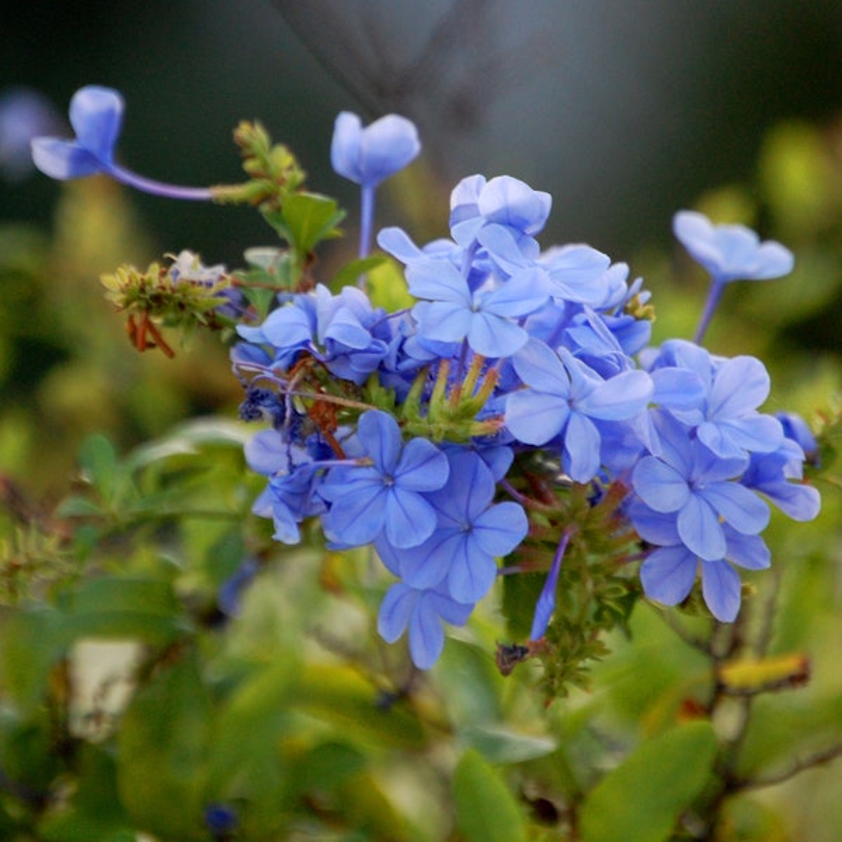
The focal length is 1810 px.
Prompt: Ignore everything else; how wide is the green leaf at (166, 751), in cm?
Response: about 1.9 cm

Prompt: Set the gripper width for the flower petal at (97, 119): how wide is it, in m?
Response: about 0.011 m

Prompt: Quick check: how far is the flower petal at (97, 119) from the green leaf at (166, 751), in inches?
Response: about 5.3 in

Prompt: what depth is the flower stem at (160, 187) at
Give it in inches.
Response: about 14.8 in

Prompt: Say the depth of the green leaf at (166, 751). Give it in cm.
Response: about 39.2 cm

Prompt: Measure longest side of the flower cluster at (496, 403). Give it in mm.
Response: about 156 mm

